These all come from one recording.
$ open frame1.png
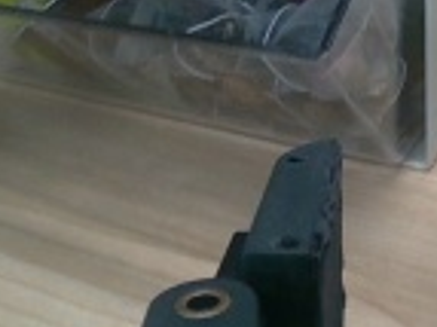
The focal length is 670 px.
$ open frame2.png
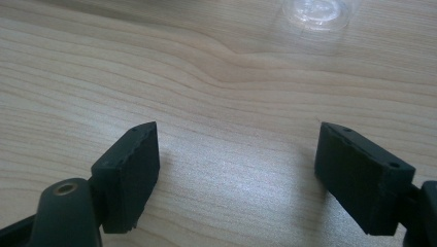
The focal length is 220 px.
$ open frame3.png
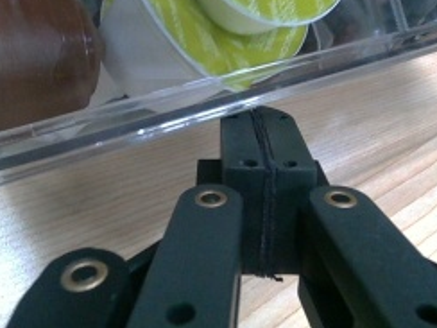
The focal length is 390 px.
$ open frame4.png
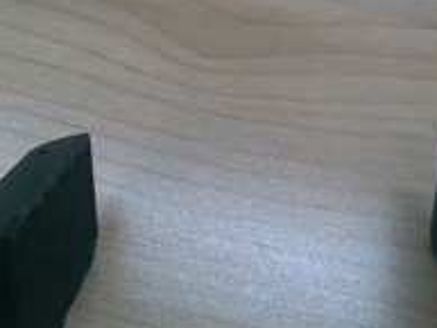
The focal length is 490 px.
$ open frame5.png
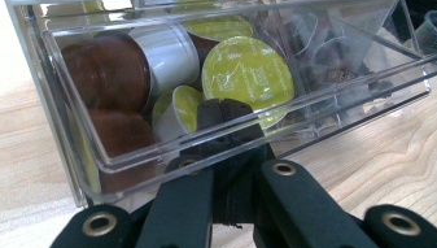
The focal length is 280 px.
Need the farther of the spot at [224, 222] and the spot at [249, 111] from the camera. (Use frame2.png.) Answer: The spot at [249, 111]
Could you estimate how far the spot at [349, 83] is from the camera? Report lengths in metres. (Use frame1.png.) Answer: 0.201 m
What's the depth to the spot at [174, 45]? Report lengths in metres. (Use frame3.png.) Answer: 0.100 m
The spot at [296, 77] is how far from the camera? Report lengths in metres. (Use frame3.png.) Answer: 0.114 m
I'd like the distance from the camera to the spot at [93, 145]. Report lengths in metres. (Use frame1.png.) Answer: 0.316 m
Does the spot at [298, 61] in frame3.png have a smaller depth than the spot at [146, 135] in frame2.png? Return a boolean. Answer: False
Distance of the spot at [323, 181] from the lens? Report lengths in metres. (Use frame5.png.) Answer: 0.248 m
